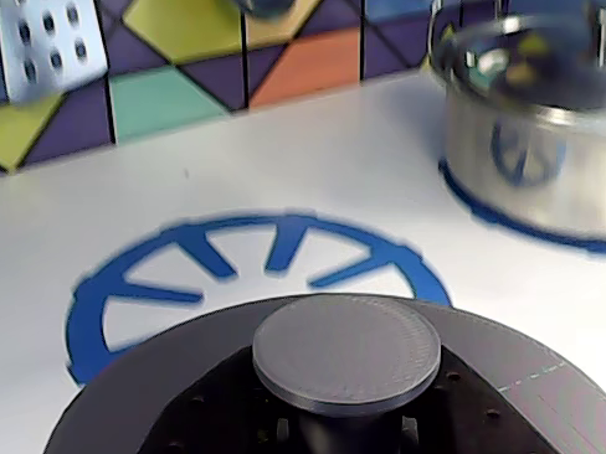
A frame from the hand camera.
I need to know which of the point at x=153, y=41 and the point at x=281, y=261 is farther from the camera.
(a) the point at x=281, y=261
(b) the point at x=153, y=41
b

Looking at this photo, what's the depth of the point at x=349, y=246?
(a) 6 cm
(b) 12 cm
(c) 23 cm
c

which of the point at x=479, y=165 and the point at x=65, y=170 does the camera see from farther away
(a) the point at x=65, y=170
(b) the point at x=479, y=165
a

